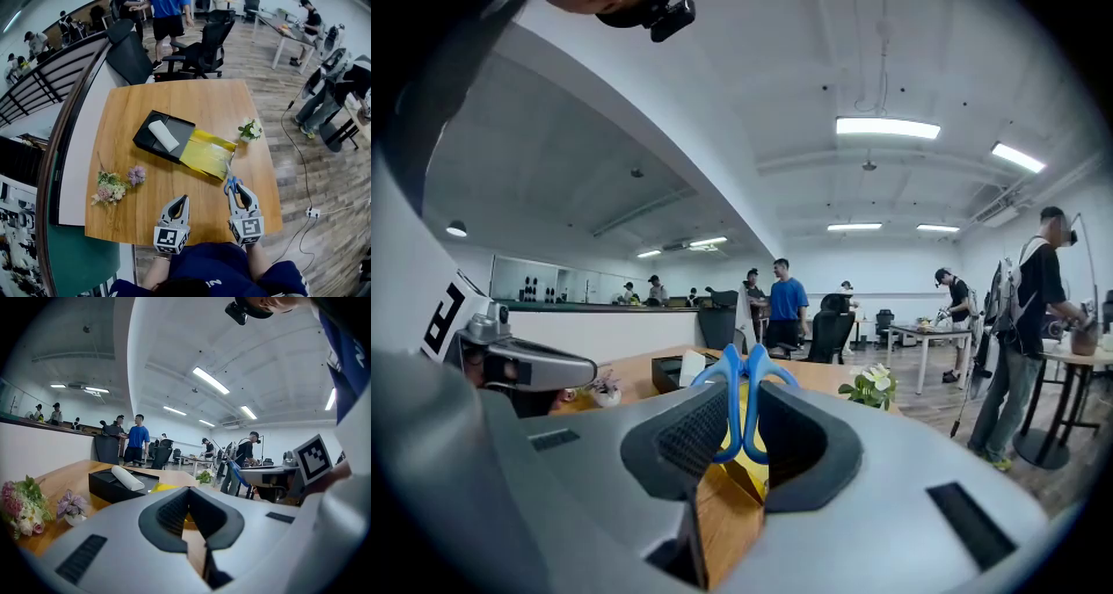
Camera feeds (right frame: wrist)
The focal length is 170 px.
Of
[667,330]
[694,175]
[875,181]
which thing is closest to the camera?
[667,330]

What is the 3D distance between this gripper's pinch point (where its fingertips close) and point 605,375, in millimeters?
428

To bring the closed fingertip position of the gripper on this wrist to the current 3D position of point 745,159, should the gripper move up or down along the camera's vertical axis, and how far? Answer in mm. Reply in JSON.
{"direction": "up", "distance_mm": 2126}

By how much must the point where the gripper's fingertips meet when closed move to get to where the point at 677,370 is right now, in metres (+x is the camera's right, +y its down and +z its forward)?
(-0.173, 0.149, 0.342)

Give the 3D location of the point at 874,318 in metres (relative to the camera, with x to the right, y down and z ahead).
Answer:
(3.515, 0.558, 4.042)

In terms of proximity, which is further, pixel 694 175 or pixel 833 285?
pixel 833 285

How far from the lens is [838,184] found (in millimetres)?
2874

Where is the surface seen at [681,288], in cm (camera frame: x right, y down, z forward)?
(-202.5, -30.3, 557.5)

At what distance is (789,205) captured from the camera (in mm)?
3774

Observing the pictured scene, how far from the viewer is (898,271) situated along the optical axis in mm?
3797

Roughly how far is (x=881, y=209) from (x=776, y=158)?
292.5 centimetres

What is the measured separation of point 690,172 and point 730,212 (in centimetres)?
75.5

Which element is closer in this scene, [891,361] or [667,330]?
[667,330]

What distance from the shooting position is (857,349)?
3.72 metres

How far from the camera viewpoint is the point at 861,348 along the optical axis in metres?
3.78

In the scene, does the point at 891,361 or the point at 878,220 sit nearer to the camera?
the point at 891,361

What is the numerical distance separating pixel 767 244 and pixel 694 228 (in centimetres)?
274.6

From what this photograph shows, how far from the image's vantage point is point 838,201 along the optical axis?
3401mm

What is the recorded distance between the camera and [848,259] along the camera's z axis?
4.37 metres

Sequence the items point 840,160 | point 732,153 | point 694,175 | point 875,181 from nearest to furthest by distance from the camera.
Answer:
point 694,175 < point 732,153 < point 840,160 < point 875,181

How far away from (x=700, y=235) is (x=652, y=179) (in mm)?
2342

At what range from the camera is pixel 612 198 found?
3203 mm

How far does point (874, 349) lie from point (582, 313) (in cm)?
500.4

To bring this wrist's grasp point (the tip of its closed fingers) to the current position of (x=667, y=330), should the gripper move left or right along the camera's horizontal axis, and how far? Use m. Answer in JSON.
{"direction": "left", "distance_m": 0.422}

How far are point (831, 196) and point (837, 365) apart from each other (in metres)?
3.90

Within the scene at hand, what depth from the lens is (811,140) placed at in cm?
205.1

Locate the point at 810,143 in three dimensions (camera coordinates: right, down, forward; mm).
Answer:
(1066, -2401, 2140)
